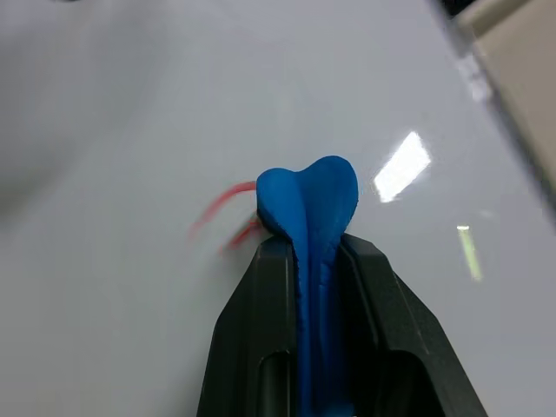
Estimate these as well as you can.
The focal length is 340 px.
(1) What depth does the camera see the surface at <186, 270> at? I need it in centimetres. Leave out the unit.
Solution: 11.0
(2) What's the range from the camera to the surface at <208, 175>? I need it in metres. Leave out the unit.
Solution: 0.123
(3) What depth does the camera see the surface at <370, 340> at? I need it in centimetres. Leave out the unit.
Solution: 6.1
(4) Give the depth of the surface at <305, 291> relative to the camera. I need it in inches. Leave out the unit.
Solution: 3.2
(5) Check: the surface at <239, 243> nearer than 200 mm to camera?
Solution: Yes.
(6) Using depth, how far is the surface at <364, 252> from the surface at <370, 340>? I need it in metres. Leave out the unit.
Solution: 0.020
